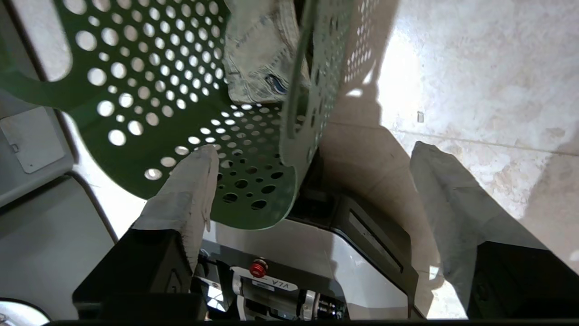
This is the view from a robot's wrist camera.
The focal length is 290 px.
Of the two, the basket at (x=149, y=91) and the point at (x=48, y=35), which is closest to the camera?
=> It's the basket at (x=149, y=91).
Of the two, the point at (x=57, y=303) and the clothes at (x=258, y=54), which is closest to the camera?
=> It's the clothes at (x=258, y=54).
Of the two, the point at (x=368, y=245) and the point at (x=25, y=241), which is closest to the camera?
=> It's the point at (x=368, y=245).
